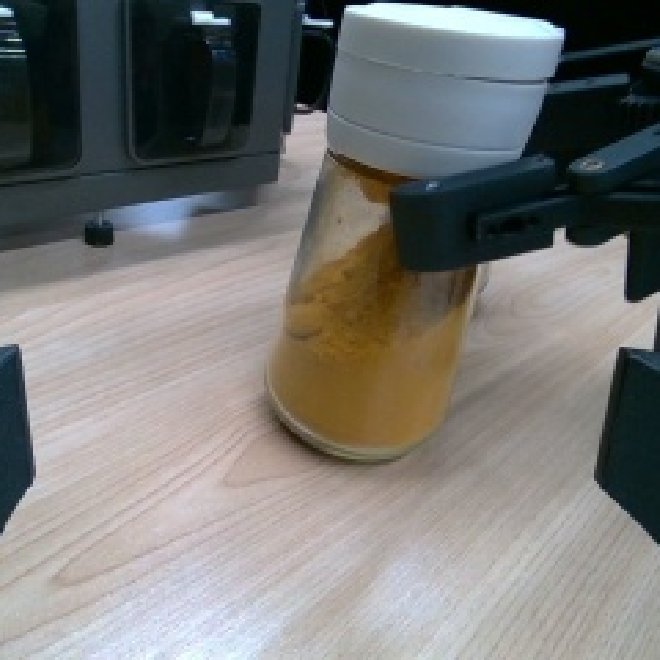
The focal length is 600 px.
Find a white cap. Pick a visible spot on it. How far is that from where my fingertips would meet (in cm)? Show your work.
Where the fingertips would meet: pixel (312, 364), depth ≈ 11.2 cm
White cap: pixel (441, 72), depth ≈ 14.7 cm
Ahead = object depth − fingertip depth = 14.7 − 11.2 = 3.5 cm
Right of the fingertips ≈ 3.5 cm
Down from the fingertips ≈ -7.0 cm
Distance = √(ahead² + right² + down²) = √(3.5² + 3.5² + (-7.0)²) = 8.6 cm
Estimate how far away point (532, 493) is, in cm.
21.2
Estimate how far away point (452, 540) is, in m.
0.190
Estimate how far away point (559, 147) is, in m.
0.237
